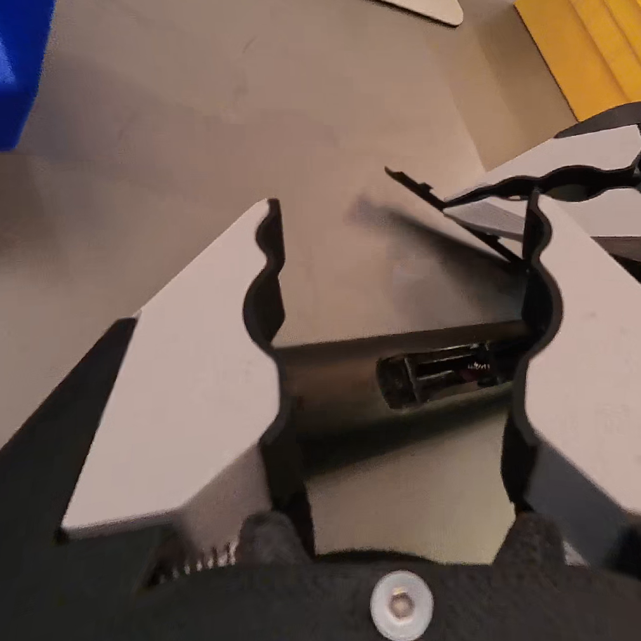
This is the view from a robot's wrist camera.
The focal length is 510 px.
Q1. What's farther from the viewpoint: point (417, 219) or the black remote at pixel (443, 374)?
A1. point (417, 219)

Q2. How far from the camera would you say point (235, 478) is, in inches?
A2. 3

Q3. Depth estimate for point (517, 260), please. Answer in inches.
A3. 12

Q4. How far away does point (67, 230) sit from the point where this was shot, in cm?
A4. 18

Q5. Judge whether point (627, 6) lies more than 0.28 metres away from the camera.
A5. Yes

